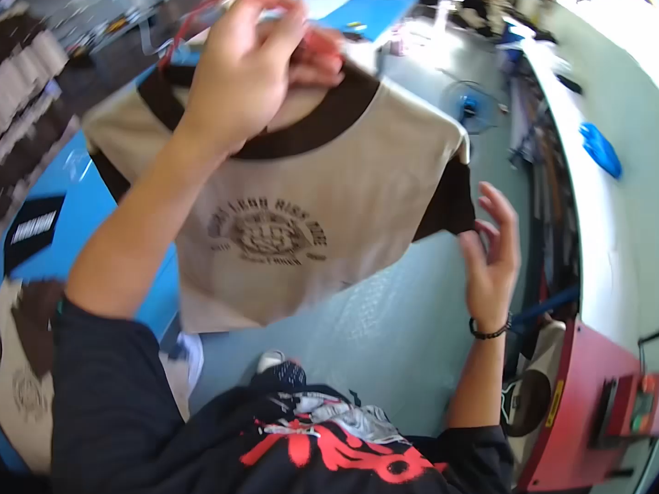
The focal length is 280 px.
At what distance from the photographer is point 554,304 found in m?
1.260

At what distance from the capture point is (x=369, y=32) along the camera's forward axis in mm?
1411

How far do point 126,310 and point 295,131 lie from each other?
9.03 inches

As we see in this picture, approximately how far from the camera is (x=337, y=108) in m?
0.221

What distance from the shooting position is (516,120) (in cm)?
212.6

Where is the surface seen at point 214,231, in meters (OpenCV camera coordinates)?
(-0.159, -0.021, 0.367)

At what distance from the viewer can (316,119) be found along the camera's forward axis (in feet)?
0.760

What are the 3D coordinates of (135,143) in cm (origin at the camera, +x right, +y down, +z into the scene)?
(-19.1, -10.5, 22.0)

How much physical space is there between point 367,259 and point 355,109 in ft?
0.846

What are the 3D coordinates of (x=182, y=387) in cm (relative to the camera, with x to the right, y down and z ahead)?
(-39.1, 39.2, 62.7)

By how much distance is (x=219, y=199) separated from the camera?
32.1 centimetres

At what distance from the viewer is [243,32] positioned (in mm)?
130

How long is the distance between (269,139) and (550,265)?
1.774 meters

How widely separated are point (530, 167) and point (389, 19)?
5.342 feet

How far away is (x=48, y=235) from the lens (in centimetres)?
69.2

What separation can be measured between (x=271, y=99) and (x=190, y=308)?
63.8cm

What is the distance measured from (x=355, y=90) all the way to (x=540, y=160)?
242.2 cm

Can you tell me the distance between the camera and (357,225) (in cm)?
34.9
